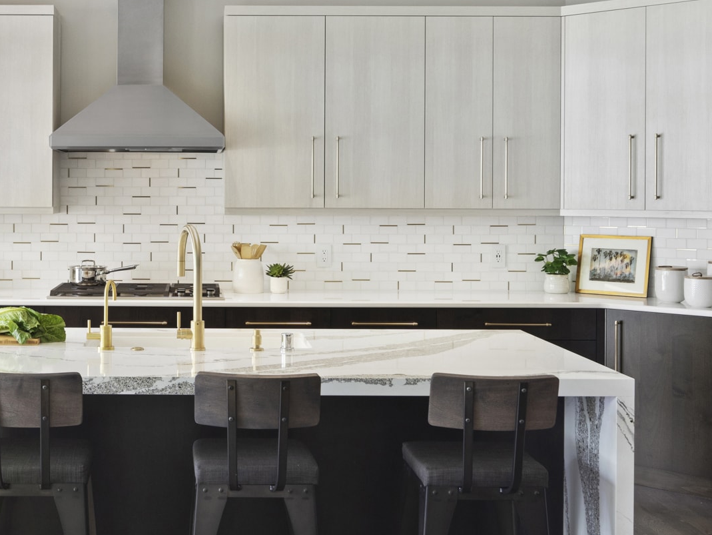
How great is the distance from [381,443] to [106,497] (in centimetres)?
88

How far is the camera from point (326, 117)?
5.12 meters

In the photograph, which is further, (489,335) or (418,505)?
(489,335)

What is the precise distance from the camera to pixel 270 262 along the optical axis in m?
5.39

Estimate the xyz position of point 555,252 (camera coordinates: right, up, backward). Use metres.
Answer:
(1.10, 0.09, -5.51)

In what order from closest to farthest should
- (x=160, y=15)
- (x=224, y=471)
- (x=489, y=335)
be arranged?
(x=224, y=471)
(x=489, y=335)
(x=160, y=15)

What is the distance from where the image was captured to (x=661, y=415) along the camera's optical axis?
485cm

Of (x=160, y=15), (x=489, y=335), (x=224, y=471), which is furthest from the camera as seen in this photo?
(x=160, y=15)

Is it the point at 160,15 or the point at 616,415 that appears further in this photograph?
the point at 160,15

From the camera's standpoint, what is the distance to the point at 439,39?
5.18 m

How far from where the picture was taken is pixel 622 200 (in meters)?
5.21

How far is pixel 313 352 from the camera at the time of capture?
2.95 metres

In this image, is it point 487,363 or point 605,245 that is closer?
point 487,363

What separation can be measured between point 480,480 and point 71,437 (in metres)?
1.18

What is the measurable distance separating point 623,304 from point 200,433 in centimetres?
288

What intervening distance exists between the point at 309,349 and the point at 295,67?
2489 mm

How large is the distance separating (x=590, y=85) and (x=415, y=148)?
3.18 feet

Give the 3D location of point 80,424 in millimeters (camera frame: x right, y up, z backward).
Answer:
(-814, -468, -2618)

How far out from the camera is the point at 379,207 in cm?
519

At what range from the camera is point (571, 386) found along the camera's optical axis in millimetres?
2668

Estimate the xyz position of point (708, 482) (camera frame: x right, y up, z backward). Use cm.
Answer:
(164, -102, -477)

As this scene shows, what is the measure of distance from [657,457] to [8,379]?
3.58 meters

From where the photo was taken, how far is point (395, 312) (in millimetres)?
4888
